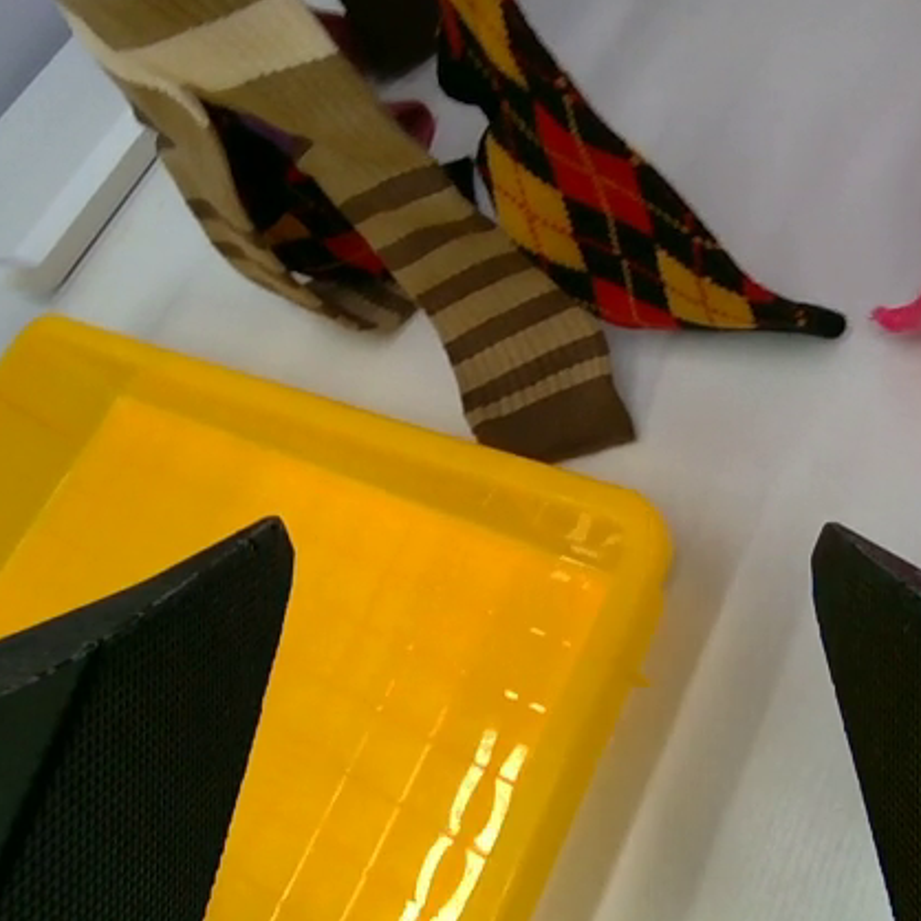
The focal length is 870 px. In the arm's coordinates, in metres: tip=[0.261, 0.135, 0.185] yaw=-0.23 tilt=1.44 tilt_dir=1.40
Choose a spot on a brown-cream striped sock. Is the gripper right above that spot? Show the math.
Brown-cream striped sock: at (177, 1)
Where the gripper would land: (735, 748)
Error right in the image ≈ -0.108 m
Error up in the image ≈ 0.178 m
Image right, in the arm's axes = (cos(yaw), sin(yaw)) = (cos(-0.23), sin(-0.23)) = (0.974, -0.228)
Image up, in the arm's axes = (-sin(yaw), cos(yaw)) = (0.228, 0.974)
Move = error right * image right + error up * image up = -0.108 * (0.974, -0.228) + 0.178 * (0.228, 0.974) = (-0.065, 0.198) m
Goal = tip + move = (0.261, 0.135) + (-0.065, 0.198) = (0.196, 0.333) m
Length of the move = sqrt((-0.065)^2 + 0.198^2) = 0.208 m
Lined up (within 0.02 m)? 0.208 >= 0.02, so no
